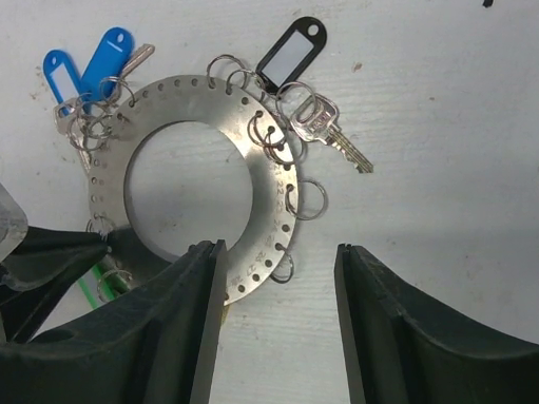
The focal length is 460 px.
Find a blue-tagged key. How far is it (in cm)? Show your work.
Location: (112, 54)
Opposite edges: (88, 100), (124, 29)
Span in the image = sqrt((124 - 88)^2 + (100 - 29)^2) = 80 px
Real span: about 5.0 cm
Depth = focal length * real span / span in the image = 460 * 5.0 / 80 = 28.8 cm
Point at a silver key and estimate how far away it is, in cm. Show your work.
Location: (314, 117)
Opposite edges: (301, 105), (369, 172)
Span in the image = sqrt((369 - 301)^2 + (172 - 105)^2) = 95 px
Real span: about 5.3 cm
Depth = focal length * real span / span in the image = 460 * 5.3 / 95 = 25.7 cm
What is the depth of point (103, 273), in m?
0.29
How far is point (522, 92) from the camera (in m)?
0.23
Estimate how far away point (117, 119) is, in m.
0.29
